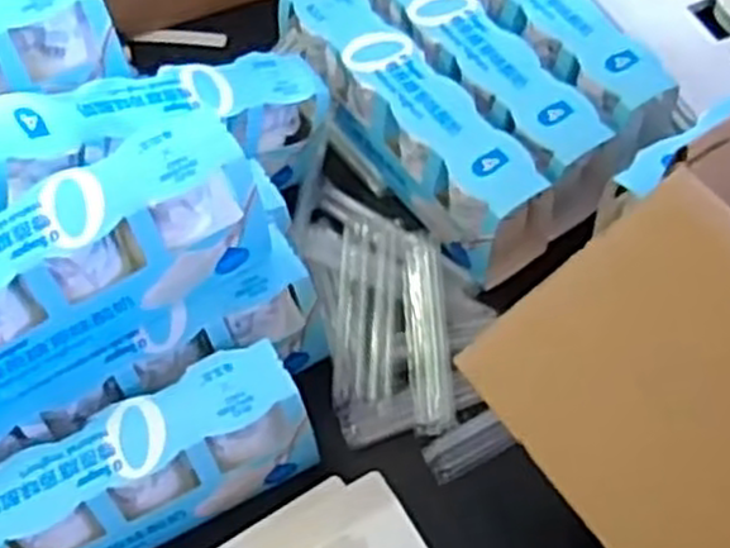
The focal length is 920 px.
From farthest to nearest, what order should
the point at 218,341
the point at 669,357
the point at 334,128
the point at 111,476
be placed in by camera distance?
the point at 334,128, the point at 218,341, the point at 111,476, the point at 669,357

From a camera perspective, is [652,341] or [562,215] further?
[562,215]

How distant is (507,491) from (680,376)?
0.198 m

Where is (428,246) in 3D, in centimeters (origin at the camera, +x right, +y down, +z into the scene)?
(4.6, -1.9, 69.5)

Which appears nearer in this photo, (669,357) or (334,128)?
(669,357)

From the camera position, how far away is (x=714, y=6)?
0.832 m

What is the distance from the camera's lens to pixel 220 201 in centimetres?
57.3

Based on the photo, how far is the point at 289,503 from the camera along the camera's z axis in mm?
605

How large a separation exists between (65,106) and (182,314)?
5.88 inches

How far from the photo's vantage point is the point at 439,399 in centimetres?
64.4

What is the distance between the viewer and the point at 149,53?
0.829 m

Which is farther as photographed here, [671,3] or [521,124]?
[671,3]

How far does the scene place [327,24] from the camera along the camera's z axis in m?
0.727

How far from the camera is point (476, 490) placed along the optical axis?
62.0cm

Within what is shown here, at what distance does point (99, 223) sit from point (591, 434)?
0.288m

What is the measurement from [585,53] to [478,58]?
7.7 centimetres

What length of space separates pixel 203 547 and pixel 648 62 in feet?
1.519

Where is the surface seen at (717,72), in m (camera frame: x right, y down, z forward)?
(0.289, -0.162, 0.788)

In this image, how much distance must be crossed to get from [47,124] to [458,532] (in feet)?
1.209

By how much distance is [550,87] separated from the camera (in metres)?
0.679

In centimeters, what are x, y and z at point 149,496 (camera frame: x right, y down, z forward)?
(-13.4, 13.9, 56.0)

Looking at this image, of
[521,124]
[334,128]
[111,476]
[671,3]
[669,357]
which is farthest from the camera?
[671,3]

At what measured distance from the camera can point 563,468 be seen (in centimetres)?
47.1
